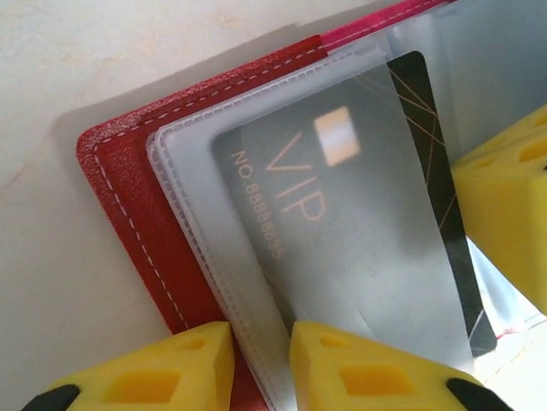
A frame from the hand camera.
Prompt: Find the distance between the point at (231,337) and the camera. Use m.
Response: 0.092 m

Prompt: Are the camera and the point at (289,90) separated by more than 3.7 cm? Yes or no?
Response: yes

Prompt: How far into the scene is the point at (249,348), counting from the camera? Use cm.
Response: 9.1 cm

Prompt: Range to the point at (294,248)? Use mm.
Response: 88 mm

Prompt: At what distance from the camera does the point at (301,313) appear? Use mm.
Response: 92 mm

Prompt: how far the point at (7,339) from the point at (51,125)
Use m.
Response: 0.044 m

